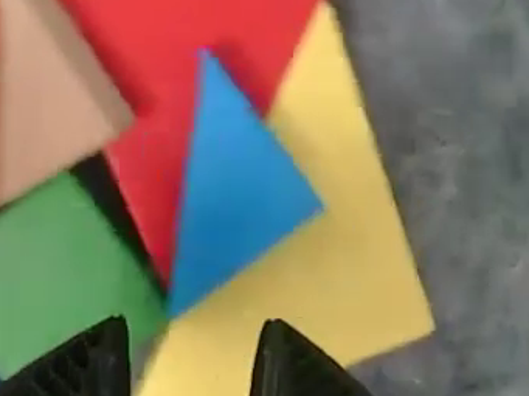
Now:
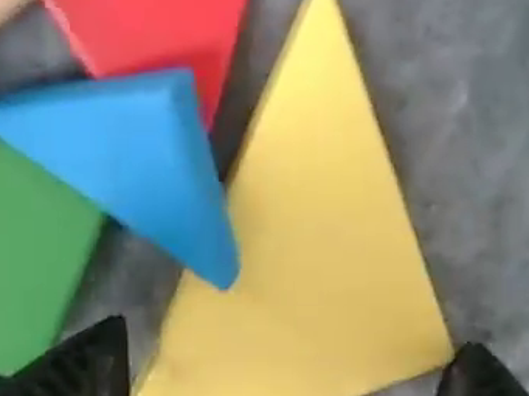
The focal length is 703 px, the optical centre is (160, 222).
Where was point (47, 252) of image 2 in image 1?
[106, 307]
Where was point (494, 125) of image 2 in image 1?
[479, 212]
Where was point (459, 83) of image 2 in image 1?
[451, 177]
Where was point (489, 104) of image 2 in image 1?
[475, 196]
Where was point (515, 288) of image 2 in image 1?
[495, 348]
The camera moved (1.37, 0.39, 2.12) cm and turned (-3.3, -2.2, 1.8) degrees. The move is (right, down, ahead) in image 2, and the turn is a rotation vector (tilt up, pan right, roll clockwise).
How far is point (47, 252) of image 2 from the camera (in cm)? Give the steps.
Same point in image 1: (106, 307)
Lens distortion: small
With the camera's turn undone = (106, 307) rotated by (3.3, 2.2, -1.8) degrees = (135, 267)
Shift in x = 135 − 47 = 88 px
Pixels from centre = 135 − 160 = -25 px
Depth = (focal length × move right − pixels from centre × move ahead) / shift = (703 × 1.37 − (-25) × 2.12) / 88 = (963.11 − (-53)) / 88 = 1016.11 / 88 = 11.5 cm
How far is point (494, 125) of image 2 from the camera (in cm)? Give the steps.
Same point in image 1: (479, 212)
Lens distortion: small
With the camera's turn undone = (479, 212) rotated by (3.3, 2.2, -1.8) degrees = (512, 160)
Shift in y = 160 − 125 = 35 px
Pixels from centre = 160 − 222 = -62 px
Depth = (focal length × move down − pixels from centre × move ahead) / shift = (703 × 0.39 − (-62) × 2.12) / 35 = (274.17 − (-131.44)) / 35 = 405.61 / 35 = 11.6 cm
